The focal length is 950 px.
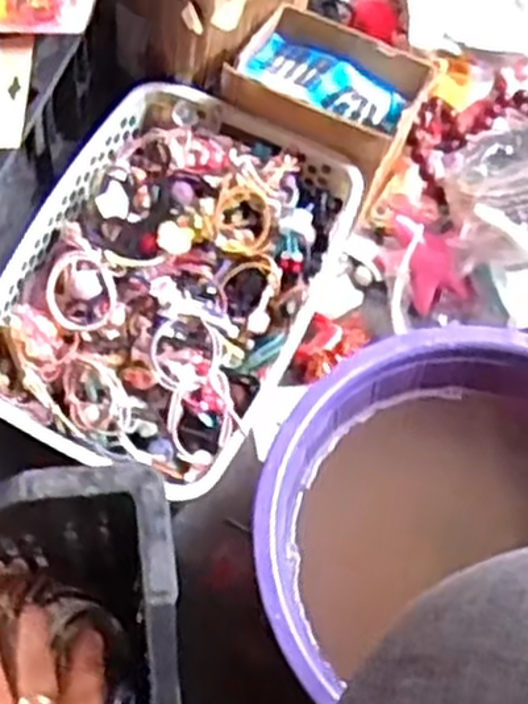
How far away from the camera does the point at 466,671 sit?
24.2 centimetres

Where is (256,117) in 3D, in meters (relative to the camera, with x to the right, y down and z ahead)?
(-0.007, -0.176, 0.724)

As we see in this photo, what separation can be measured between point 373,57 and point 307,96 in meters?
0.07

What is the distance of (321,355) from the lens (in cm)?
74.0

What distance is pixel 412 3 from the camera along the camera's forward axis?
0.85 meters

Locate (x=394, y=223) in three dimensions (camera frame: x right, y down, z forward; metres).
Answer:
(0.104, -0.105, 0.794)

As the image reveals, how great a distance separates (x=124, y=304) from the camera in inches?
25.49

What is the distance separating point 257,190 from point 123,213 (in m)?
0.10

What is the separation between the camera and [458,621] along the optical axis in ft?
0.84

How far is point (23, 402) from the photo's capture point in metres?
0.63

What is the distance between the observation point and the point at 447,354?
669mm

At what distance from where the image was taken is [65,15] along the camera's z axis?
1.995 feet

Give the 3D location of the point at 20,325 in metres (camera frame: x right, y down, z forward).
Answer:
(-0.167, -0.018, 0.639)

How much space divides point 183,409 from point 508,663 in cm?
40.8

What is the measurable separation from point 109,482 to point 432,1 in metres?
0.59

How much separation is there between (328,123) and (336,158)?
30 millimetres

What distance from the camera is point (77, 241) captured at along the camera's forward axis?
2.150ft

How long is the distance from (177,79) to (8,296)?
0.21 meters
